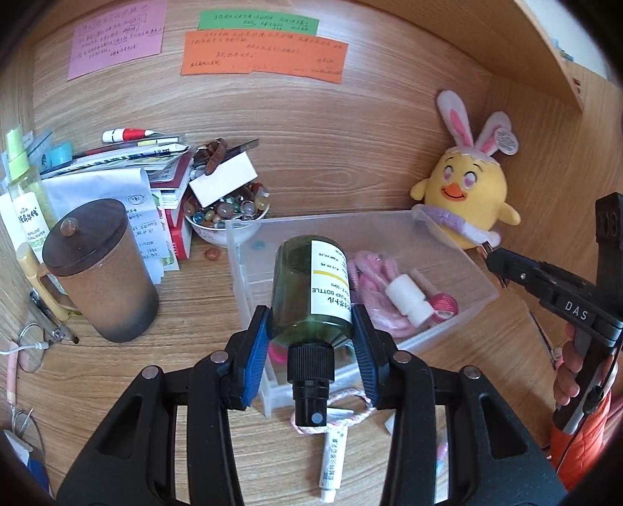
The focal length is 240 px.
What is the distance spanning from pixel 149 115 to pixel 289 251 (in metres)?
0.275

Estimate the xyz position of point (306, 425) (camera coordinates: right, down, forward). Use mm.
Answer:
(-2, 69, 78)

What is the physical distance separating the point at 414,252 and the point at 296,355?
0.935 feet

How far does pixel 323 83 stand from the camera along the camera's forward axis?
0.867ft

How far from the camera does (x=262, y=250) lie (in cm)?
25.1

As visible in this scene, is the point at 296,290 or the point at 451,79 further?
the point at 451,79

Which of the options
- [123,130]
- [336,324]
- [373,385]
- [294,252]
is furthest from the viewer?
[123,130]

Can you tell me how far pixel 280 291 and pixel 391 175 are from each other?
0.363 meters

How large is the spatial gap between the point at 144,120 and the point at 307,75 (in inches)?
8.68

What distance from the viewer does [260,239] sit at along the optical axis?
24.0cm

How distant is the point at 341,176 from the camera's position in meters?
0.373

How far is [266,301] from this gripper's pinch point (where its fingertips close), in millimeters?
127

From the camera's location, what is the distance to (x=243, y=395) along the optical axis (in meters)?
0.064

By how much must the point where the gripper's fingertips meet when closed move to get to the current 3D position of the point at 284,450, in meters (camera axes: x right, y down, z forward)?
(-0.022, 0.121, 0.009)

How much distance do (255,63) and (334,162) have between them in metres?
0.192

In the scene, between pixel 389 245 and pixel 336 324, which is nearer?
pixel 336 324

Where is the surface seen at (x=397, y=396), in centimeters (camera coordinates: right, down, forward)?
(2.7, 4.5, 6.2)

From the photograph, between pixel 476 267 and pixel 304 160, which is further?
pixel 304 160

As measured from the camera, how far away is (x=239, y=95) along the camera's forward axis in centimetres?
24.5

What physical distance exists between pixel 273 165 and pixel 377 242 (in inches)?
7.16

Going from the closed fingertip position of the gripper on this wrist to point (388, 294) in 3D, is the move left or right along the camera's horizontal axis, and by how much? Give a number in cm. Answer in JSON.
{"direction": "right", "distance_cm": 7.4}

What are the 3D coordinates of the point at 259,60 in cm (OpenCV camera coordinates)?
(-6.4, -23.5, 21.9)

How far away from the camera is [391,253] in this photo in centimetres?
34.1

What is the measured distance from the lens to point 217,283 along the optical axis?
255mm

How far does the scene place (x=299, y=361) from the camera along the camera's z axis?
0.304 feet

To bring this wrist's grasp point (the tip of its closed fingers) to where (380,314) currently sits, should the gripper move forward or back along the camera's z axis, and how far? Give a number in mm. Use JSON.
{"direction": "forward", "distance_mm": 90}

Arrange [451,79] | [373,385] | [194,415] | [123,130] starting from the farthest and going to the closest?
1. [451,79]
2. [123,130]
3. [373,385]
4. [194,415]
